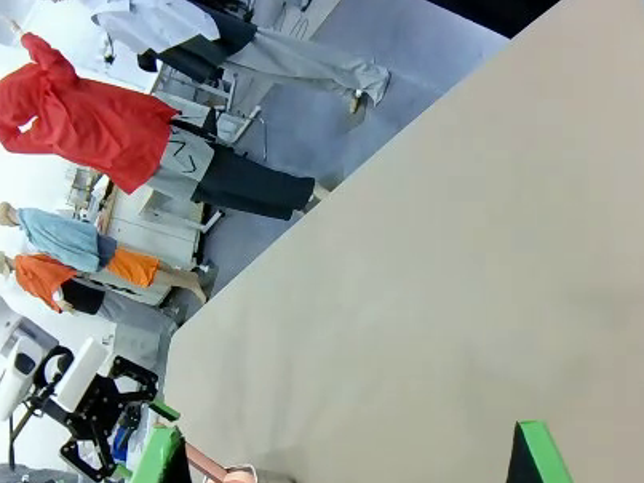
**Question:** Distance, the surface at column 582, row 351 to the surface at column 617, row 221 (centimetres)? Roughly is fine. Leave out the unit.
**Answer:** 9

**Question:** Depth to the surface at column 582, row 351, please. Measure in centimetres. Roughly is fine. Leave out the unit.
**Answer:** 35

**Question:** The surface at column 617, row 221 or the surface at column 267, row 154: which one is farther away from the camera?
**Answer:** surface at column 267, row 154

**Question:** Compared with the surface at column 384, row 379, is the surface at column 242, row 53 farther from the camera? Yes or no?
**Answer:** Yes.

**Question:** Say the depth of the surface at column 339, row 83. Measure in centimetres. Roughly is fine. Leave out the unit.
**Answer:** 264

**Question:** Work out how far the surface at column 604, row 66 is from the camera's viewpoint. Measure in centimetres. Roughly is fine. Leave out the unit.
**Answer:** 40

